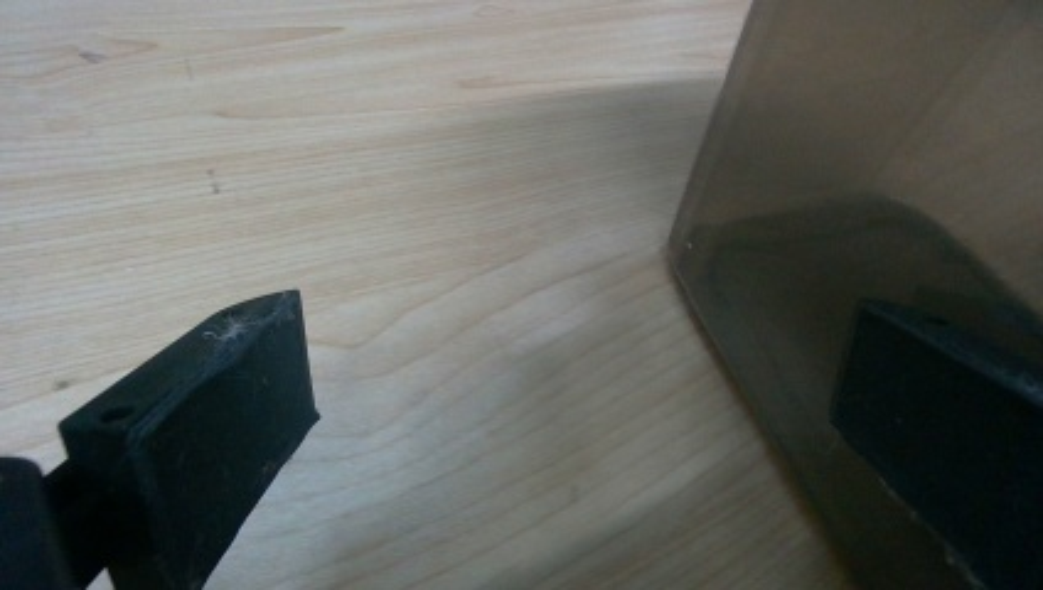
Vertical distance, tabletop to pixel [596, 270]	0.0 cm
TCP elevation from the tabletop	3.2 cm
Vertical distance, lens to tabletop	12.5 cm
